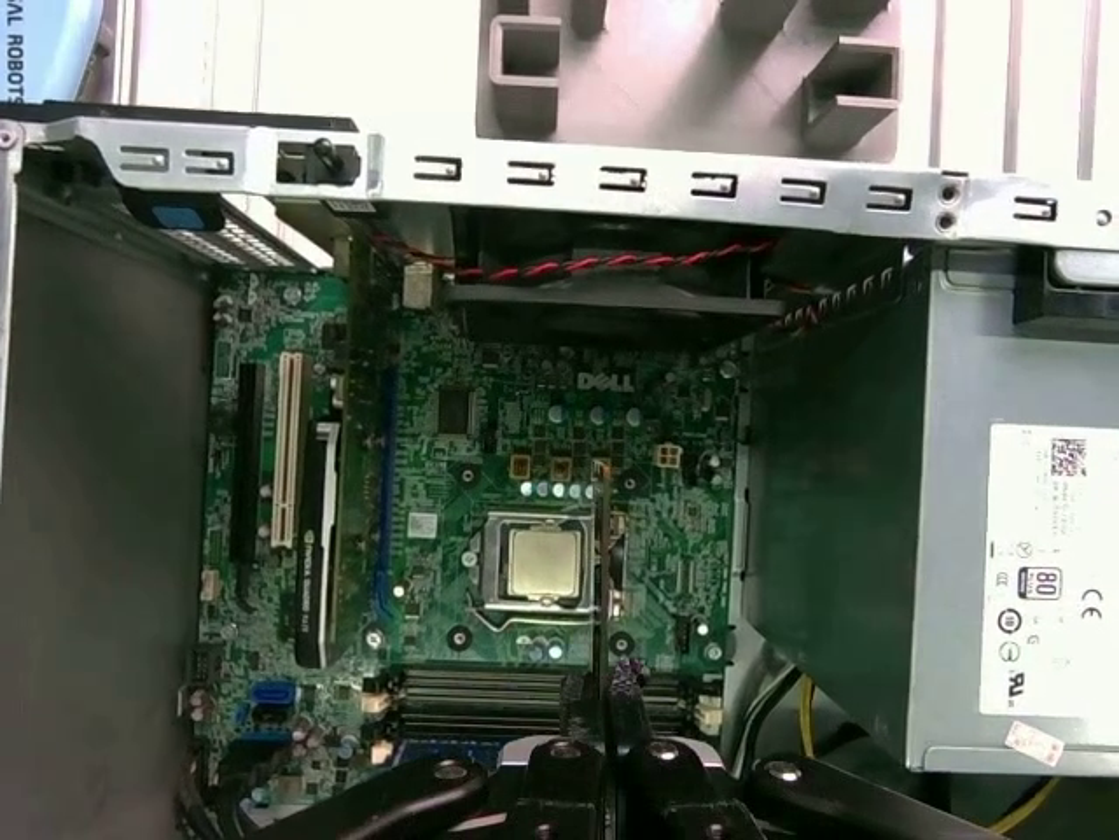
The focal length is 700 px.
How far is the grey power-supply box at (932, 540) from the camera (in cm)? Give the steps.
True size ≈ 13.8 cm
Endpoints: (932, 252), (932, 770)
Size in pixels = 770 - 252 = 518 px
Distance = focal length * true size / size in pixels = 700 * 13.8 / 518 = 18.6 cm
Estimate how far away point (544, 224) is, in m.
0.18
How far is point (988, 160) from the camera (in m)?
0.34
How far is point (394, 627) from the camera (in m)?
0.32
